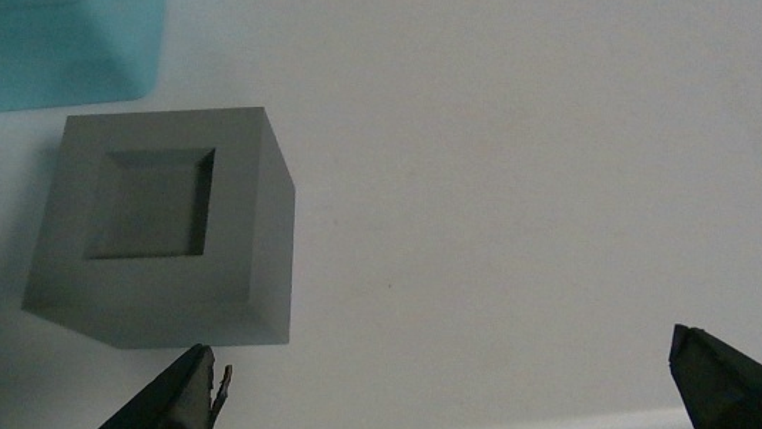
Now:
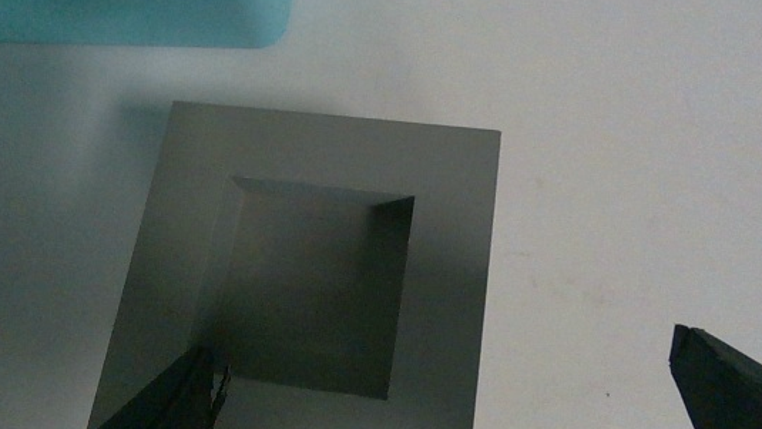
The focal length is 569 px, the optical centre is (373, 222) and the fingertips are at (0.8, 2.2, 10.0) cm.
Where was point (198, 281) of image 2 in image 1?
[87, 215]
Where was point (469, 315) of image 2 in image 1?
[247, 204]
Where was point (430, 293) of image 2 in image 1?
[226, 196]
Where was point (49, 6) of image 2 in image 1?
out of view
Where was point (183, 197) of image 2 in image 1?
[75, 168]
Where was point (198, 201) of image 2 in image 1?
[86, 169]
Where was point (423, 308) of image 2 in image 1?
[222, 204]
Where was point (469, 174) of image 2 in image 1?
[245, 131]
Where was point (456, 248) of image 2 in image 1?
[240, 171]
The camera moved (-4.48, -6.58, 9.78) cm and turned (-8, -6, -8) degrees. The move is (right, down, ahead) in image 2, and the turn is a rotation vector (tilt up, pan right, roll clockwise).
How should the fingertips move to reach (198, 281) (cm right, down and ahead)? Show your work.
Same point in image 1: (87, 215)
Lens distortion: small
Without the rotation = (87, 215) rotated by (8, 6, 8) degrees = (163, 102)
Parallax in y = 102 - 281 = -179 px
Pixels from centre = 102 - 222 = -120 px
Depth = (focal length * move down - pixels from centre * move ahead) / parallax = (569 * (-6.58) - (-120) * 9.78) / (-179) = (-3744.02 - (-1173.6)) / (-179) = -2570.42 / (-179) = 14.4 cm
Right of the camera = (x - centre x) * depth / focal length = (198 - 373) * 14.4 / 569 = -4.4 cm
Down from the camera = (y - centre y) * depth / focal length = (281 - 222) * 14.4 / 569 = 1.5 cm
Offset = (right, down, depth) - fingertips = (-4.4, 1.5, 14.4) - (0.8, 2.2, 10.0) = (-5.2, -0.7, 4.4) cm
Between the fingers? no
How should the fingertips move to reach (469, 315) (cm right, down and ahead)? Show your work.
Same point in image 1: (247, 204)
Lens distortion: small
Without the rotation = (247, 204) rotated by (8, 6, 8) degrees = (316, 111)
Parallax in y = 111 - 315 = -204 px
Pixels from centre = 111 - 222 = -111 px
Depth = (focal length * move down - pixels from centre * move ahead) / parallax = (569 * (-6.58) - (-111) * 9.78) / (-204) = (-3744.02 - (-1085.58)) / (-204) = -2658.44 / (-204) = 13.0 cm
Right of the camera = (x - centre x) * depth / focal length = (469 - 373) * 13.0 / 569 = 2.2 cm
Down from the camera = (y - centre y) * depth / focal length = (315 - 222) * 13.0 / 569 = 2.1 cm
Offset = (right, down, depth) - fingertips = (2.2, 2.1, 13.0) - (0.8, 2.2, 10.0) = (1.4, -0.1, 3.0) cm
Between the fingers? no
